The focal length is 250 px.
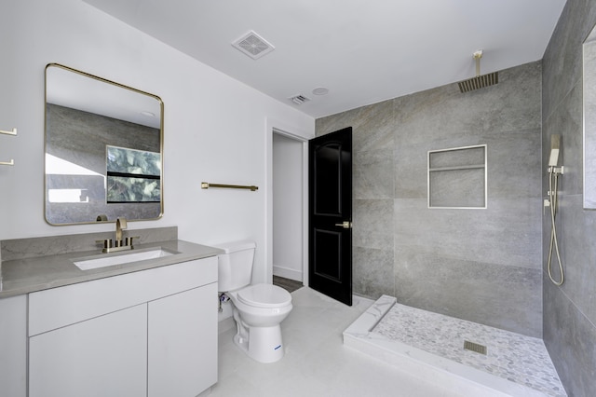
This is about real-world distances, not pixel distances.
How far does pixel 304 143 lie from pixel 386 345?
2441 mm

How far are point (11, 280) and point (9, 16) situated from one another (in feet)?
4.27

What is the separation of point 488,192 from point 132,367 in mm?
2831

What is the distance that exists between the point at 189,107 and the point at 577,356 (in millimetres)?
2895

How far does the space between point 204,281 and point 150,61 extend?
5.16ft

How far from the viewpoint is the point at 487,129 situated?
226cm

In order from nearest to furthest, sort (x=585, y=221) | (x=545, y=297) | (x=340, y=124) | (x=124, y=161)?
1. (x=585, y=221)
2. (x=124, y=161)
3. (x=545, y=297)
4. (x=340, y=124)

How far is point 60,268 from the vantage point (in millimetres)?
1104

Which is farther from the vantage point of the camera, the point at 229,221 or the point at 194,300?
the point at 229,221

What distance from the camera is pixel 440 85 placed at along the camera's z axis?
2469 mm

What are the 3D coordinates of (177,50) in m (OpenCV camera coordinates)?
(-0.93, -1.14, 1.92)

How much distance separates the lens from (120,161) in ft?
5.33

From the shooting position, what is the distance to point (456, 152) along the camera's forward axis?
95.8 inches

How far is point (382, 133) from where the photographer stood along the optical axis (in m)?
2.87

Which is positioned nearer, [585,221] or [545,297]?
[585,221]

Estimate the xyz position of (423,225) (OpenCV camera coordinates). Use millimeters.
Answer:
(1300, 275, 2588)

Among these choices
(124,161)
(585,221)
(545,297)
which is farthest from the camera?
(545,297)

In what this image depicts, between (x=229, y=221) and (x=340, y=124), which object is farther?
(x=340, y=124)

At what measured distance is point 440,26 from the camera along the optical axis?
1.64m

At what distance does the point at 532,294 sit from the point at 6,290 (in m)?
3.21

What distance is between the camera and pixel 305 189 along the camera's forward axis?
3.39 metres

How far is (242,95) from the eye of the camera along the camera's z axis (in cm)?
243

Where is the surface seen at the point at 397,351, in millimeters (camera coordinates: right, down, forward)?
(718, 1110, 1807)
